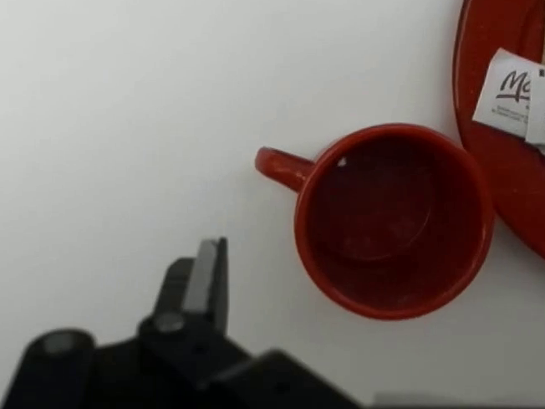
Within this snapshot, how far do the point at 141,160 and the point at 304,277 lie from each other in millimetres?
120

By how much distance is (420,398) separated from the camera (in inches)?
14.85

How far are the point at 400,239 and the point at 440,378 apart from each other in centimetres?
9.1

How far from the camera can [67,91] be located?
358 mm

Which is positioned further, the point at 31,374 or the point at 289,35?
the point at 289,35

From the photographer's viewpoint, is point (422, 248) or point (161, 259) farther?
point (161, 259)

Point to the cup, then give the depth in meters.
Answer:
(394, 219), 0.360 meters

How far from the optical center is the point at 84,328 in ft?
1.246

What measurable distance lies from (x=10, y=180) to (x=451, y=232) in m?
0.256

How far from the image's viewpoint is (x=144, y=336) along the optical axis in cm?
11.4

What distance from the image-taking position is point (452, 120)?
0.354 m

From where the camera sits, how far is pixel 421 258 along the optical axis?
1.096 feet

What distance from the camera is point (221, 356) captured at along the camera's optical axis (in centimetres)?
10.6

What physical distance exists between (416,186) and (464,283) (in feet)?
0.292

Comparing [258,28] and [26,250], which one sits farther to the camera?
[26,250]

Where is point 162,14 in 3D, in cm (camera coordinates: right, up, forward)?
(-6.3, 10.9, 35.0)

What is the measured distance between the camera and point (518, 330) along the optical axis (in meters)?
0.369

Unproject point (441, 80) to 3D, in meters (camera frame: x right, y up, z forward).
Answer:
(0.097, 0.071, 0.350)
